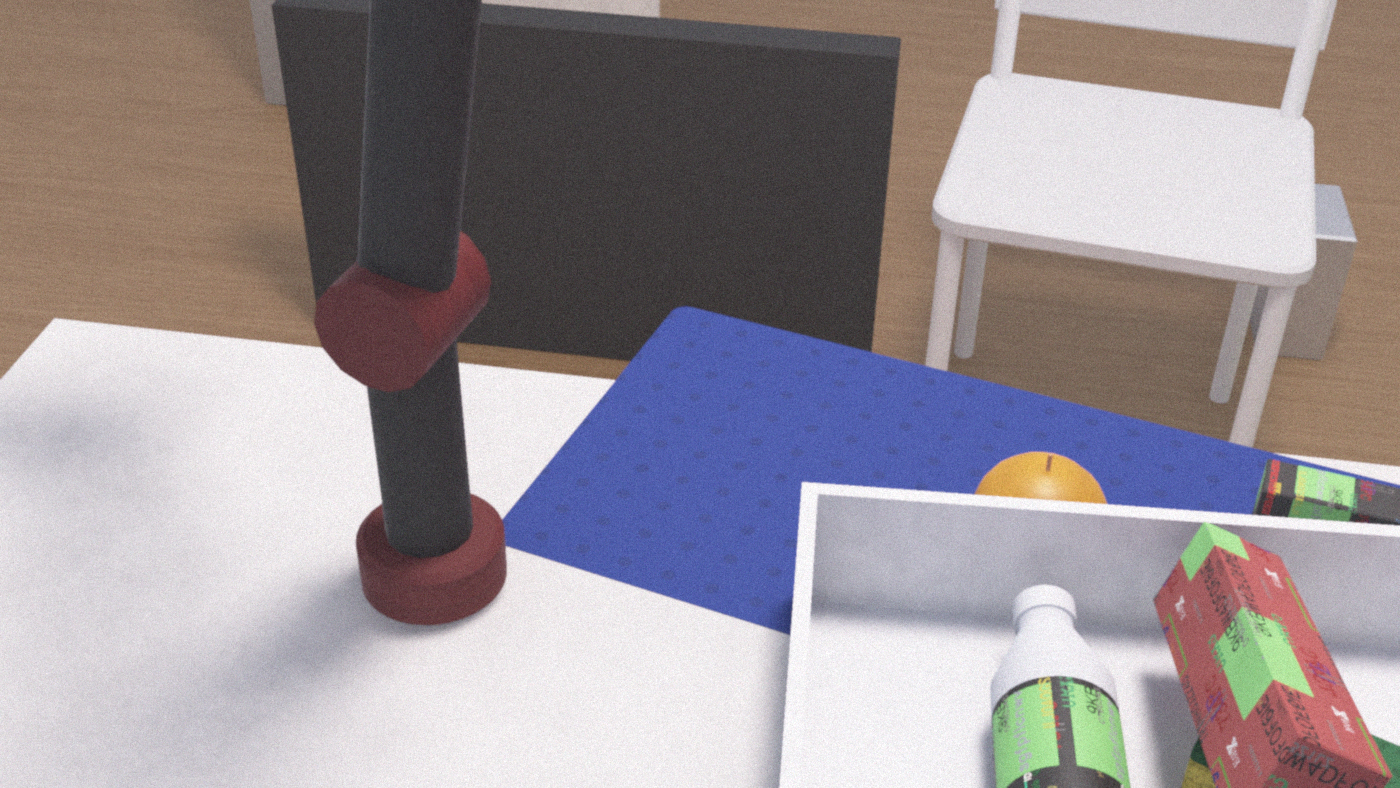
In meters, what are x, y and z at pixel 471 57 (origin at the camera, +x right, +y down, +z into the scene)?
(-0.092, -0.136, 0.658)

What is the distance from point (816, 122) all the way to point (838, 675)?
1468mm

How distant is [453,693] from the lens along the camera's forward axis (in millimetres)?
784

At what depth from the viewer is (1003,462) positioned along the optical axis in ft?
2.77

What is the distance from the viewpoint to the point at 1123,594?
2.659 ft

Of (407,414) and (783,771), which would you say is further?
(407,414)

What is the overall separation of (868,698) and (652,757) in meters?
0.11

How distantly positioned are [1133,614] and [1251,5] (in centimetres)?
146.7

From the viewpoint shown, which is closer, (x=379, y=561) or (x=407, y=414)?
(x=407, y=414)

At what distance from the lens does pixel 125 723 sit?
0.77 metres

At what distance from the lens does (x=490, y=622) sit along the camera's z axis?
2.702 feet

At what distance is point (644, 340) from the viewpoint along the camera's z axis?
242.6cm

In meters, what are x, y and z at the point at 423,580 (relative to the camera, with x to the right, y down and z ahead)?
(-0.136, 0.092, 0.800)

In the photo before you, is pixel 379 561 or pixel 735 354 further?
pixel 735 354

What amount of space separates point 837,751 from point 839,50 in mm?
1489

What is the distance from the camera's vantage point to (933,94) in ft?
10.52

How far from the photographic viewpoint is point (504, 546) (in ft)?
2.73

